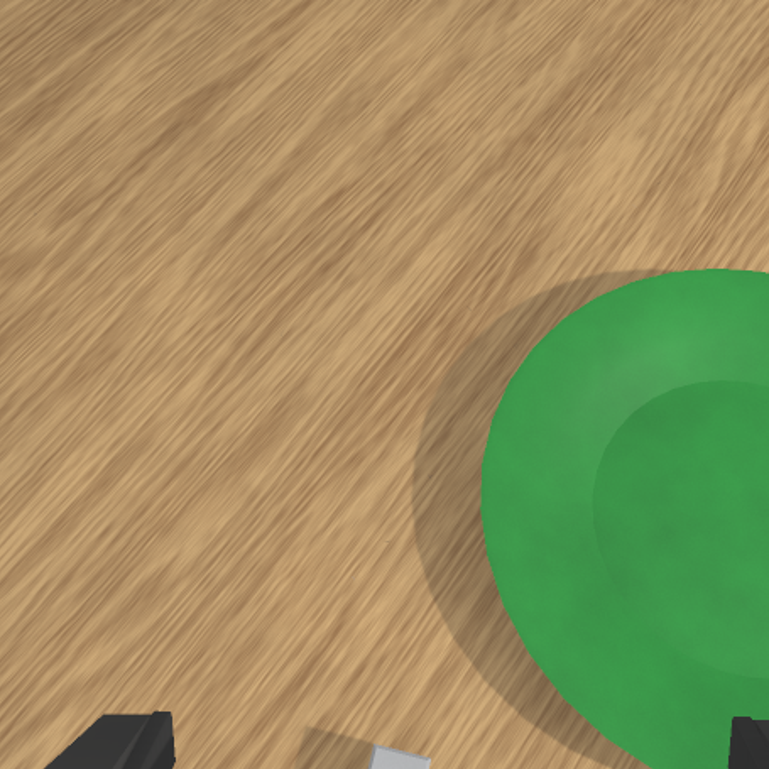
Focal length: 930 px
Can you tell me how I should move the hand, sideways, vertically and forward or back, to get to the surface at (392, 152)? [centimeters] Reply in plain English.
3.2 cm left, 7.6 cm up and 40.5 cm forward.

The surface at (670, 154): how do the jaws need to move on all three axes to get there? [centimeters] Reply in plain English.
Estimate: 11.6 cm right, 7.5 cm up and 41.4 cm forward.

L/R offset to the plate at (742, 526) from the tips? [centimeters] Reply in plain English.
I'd say 12.7 cm right.

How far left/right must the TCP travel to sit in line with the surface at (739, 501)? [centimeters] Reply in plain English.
Roughly 12.7 cm right.

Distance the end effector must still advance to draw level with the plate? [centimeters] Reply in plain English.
About 27.4 cm along the axis.

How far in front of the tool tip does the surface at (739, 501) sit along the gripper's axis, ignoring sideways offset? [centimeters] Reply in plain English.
Approx. 28.2 cm.

